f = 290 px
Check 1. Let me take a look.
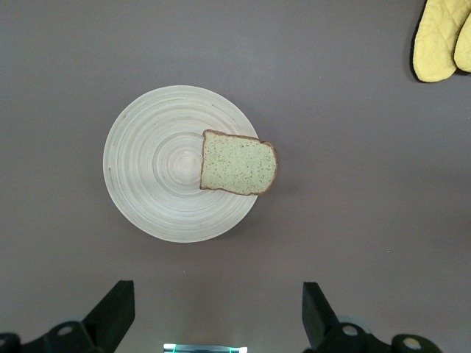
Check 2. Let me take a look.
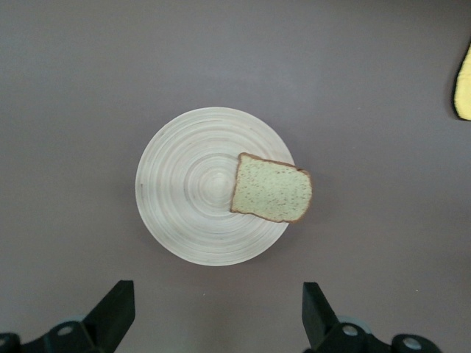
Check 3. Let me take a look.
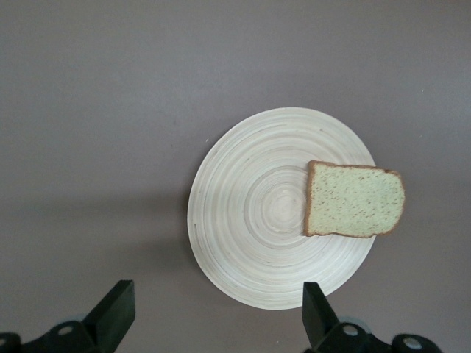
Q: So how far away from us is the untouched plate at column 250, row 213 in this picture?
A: 16.8 in
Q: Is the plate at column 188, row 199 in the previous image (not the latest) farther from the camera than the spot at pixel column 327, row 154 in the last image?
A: yes
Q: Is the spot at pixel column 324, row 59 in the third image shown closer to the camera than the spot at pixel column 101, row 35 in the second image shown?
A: yes
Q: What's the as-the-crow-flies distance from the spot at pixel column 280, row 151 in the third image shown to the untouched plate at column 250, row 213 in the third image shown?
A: 4.0 in
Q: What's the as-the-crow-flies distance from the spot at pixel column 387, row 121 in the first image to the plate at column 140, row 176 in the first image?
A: 19.7 in
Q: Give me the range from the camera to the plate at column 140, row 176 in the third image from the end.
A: 21.8 in
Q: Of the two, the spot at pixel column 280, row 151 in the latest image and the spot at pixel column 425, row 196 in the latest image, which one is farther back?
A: the spot at pixel column 425, row 196 in the latest image
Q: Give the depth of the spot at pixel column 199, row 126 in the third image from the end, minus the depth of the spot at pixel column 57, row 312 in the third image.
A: 5.7 in
